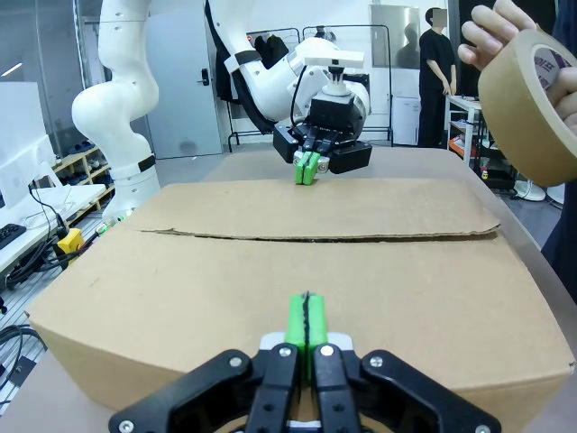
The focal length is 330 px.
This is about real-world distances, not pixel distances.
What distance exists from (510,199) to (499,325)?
8.990 feet

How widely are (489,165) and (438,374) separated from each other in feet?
9.547

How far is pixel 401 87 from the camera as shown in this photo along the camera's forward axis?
3.457 metres

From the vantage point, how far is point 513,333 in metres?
0.136

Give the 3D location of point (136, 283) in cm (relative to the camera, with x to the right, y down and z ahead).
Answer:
(-10.7, 4.1, 20.7)

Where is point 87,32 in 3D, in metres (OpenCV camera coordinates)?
(-2.267, -2.160, 2.628)

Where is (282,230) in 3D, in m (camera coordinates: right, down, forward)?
(-0.005, 0.005, 0.257)

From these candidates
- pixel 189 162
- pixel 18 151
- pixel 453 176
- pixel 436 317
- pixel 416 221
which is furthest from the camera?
pixel 189 162

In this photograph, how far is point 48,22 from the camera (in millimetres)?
2072

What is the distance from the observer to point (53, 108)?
247.8 centimetres

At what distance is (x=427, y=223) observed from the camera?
0.245 m

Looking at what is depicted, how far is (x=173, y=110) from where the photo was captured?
3.689 m

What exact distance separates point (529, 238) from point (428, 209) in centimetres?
25.1

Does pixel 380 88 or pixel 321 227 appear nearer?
pixel 321 227

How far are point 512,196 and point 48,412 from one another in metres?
3.012

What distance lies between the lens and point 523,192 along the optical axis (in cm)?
222.9

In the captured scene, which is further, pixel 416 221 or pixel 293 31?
pixel 293 31

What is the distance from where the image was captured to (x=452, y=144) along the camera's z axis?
275.7 cm

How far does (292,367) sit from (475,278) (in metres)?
0.143

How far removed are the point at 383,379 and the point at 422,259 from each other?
131 mm

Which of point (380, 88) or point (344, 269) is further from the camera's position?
point (380, 88)

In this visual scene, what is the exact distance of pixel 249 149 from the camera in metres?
3.972

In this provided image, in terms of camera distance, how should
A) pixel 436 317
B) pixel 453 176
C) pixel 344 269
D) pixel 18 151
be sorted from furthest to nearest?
1. pixel 18 151
2. pixel 453 176
3. pixel 344 269
4. pixel 436 317
